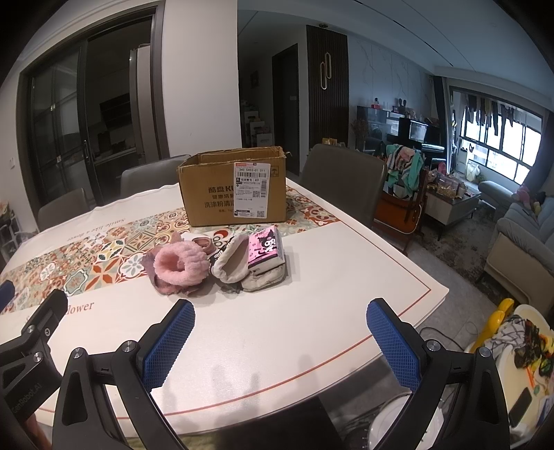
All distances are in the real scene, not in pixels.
Question: How far do you reckon the spot at (199,221) is from the spot at (209,73)? A rough figure will do.
Answer: 142 centimetres

Question: How far back from the lens is the spot at (209,73)? A rough figure will do.
Answer: 118 centimetres

Question: How far is the spot at (348,221) to the spot at (264,353)? A rough figure will do.
Answer: 35 centimetres

Question: Would you say the spot at (221,233) sits under 60 centimetres away from the camera?
Answer: Yes

Question: What's the camera's distance to the spot at (243,269)? A rough figure will do.
Answer: 32 centimetres

Question: Is the spot at (264,353) at a shallower depth than the spot at (199,221)?
Answer: Yes

Question: what is distance of the spot at (348,221) to the camera
A rough figure will do.
Answer: 48 centimetres

Question: Quick check: how far is the spot at (401,88) from the spot at (221,233)? A rough figure will do.
Answer: 411 centimetres

